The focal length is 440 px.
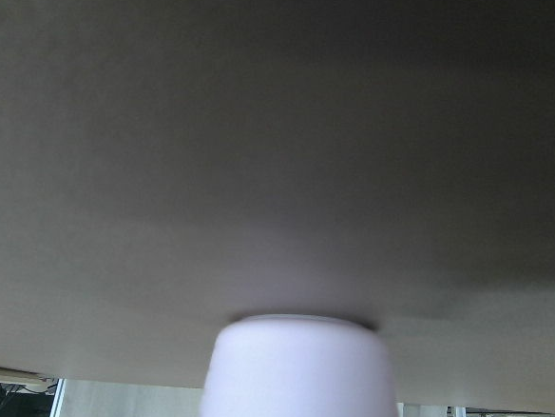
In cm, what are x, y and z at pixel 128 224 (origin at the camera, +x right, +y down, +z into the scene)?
(-2.5, 0.3, 7.4)

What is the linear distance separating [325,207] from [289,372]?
72 millimetres

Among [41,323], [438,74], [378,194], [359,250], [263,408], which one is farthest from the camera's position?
[41,323]

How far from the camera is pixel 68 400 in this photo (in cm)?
125.6

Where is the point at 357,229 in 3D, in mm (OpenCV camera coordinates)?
(13, 3, 71)

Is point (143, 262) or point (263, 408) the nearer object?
point (143, 262)

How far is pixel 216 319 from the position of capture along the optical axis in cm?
15.2

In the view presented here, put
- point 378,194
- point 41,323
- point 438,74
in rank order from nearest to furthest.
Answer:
point 438,74, point 378,194, point 41,323

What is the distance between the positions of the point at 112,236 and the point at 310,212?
0.04 m

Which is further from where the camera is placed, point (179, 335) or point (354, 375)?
point (179, 335)

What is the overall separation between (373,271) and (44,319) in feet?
0.48

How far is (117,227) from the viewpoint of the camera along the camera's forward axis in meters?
0.08

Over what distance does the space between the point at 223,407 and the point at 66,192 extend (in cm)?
8.1

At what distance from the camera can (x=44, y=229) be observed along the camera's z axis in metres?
0.08

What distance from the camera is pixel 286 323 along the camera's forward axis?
131mm

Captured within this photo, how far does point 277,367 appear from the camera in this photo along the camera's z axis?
12.2 centimetres

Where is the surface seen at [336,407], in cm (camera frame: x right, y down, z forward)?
(1.6, 5.2, 11.6)

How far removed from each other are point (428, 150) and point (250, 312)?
0.330 ft

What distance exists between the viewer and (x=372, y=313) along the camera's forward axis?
0.421 feet

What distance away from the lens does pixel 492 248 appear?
0.07 m

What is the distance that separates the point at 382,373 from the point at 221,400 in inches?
1.91

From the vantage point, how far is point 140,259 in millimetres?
93

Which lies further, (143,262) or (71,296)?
(71,296)
